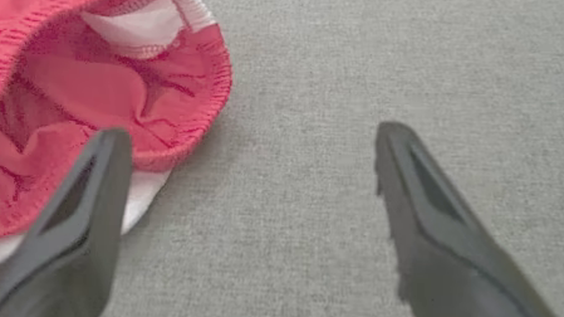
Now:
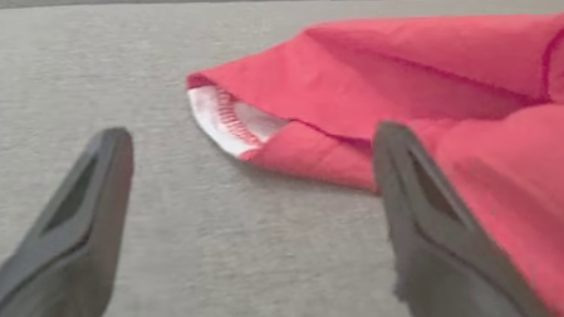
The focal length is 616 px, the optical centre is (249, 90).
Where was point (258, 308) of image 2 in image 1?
out of view
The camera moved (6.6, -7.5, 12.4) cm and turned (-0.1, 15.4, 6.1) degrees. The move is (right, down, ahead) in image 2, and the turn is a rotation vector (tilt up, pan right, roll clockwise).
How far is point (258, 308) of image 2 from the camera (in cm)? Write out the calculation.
In image 1: out of view, so can't triangulate
Depth ≈ 17.4 cm
